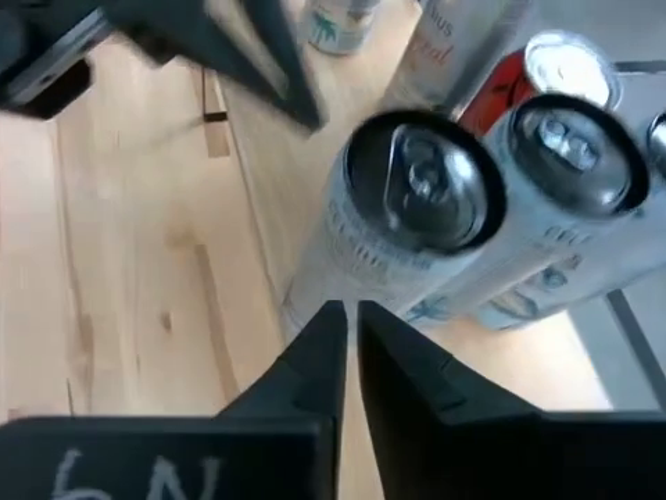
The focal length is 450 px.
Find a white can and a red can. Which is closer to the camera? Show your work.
White can: at (412, 213), depth ~ 13.6 cm
Red can: at (561, 64), depth ~ 22.6 cm
Comparison: 13.6 < 22.6
Answer: white can
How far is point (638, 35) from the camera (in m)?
2.151
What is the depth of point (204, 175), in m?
0.467
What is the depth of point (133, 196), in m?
0.443
